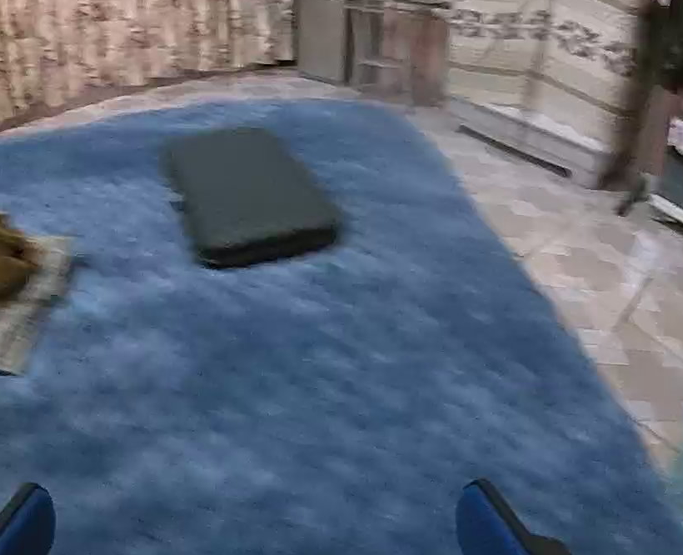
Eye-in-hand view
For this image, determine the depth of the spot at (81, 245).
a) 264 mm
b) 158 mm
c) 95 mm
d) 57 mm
a
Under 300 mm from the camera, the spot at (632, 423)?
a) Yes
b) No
a
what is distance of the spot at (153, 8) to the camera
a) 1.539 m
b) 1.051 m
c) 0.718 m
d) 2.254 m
d
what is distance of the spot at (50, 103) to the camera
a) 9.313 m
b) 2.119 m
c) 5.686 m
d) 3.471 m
b
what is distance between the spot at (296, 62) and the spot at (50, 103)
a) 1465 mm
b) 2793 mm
a
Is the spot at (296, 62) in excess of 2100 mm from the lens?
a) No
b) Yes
b
